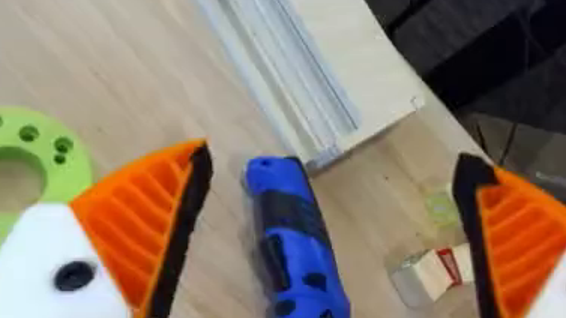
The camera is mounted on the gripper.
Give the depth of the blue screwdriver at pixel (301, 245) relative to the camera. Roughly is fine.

0.36 m.

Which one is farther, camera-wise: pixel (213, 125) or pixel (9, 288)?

Pixel (213, 125).

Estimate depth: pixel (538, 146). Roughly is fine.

1.89 m.

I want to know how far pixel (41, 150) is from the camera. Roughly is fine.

0.32 m.

